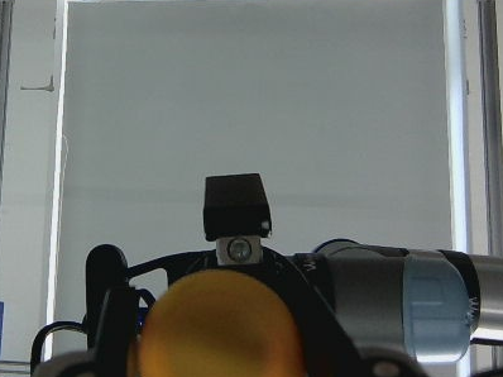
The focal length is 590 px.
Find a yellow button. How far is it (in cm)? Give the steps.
Pixel: (220, 340)
Edges: (140, 341), (300, 341)
Size in pixels = 300 - 140 = 160 px
Real size ≈ 4.0 cm
Depth = focal length · real size / size in pixels = 590 · 4.0 / 160 = 14.8 cm
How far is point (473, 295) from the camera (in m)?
0.511
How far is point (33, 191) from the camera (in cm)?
249.0
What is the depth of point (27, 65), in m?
2.587
